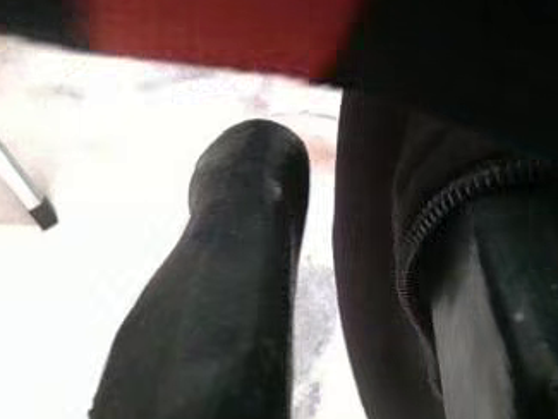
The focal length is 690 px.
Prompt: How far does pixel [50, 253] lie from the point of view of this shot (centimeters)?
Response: I'd estimate 86.3 centimeters.

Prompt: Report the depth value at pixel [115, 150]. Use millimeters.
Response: About 900 millimeters.

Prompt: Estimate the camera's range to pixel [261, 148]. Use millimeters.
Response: It's 93 millimeters away.

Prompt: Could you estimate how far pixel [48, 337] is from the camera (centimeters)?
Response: Pixel [48, 337] sits about 82.5 centimeters away.

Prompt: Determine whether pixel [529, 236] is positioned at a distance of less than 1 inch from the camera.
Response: no

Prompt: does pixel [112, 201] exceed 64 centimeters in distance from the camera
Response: yes

